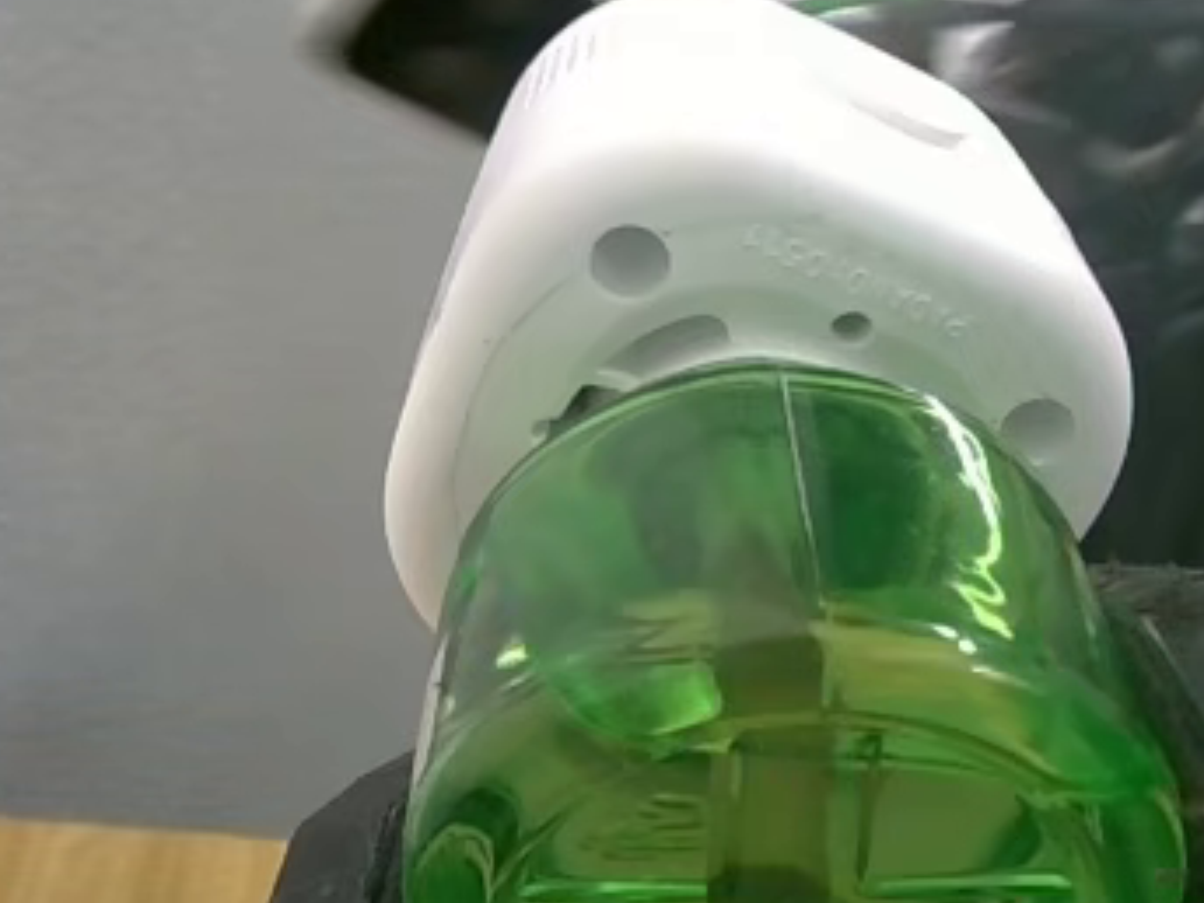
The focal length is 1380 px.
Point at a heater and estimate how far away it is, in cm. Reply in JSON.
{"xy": [750, 236], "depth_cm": 9.6}
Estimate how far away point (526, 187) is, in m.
0.098
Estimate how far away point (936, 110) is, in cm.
11.0
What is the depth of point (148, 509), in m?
0.614
